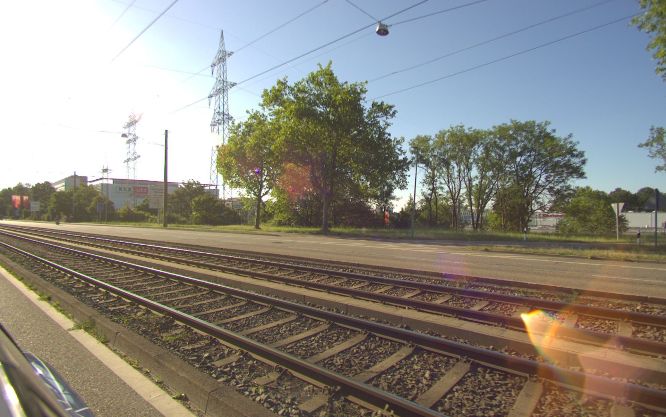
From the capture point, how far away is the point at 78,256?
13616 millimetres

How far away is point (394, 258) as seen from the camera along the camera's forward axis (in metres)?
12.6

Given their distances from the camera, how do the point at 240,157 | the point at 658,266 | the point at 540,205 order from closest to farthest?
the point at 658,266
the point at 240,157
the point at 540,205

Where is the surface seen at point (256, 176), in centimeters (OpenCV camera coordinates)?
(-719, -304, 3488)

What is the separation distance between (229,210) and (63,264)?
58.0 metres

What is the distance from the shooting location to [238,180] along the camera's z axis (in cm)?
3715

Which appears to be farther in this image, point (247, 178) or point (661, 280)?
point (247, 178)

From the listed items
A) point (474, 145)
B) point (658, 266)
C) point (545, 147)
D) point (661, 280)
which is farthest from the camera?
point (474, 145)

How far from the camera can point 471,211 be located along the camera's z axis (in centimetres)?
5193

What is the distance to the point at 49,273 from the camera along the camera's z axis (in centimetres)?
938

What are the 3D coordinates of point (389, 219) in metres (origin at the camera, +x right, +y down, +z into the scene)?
(8.99, 1.71, 50.16)

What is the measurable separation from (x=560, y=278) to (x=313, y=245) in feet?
38.6

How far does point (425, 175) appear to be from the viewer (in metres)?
48.5

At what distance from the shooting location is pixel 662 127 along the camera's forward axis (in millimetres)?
48206

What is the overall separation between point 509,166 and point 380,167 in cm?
3619

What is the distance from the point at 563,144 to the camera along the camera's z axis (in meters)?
40.3

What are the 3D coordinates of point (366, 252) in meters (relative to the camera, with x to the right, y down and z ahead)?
(1.65, 1.88, 14.87)

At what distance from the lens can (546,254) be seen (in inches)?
580

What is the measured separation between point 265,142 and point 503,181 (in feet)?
110

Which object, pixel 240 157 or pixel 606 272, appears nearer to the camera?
pixel 606 272

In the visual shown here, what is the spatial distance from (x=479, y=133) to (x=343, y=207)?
2089cm

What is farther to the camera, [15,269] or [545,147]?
[545,147]

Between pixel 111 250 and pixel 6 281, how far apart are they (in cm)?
863
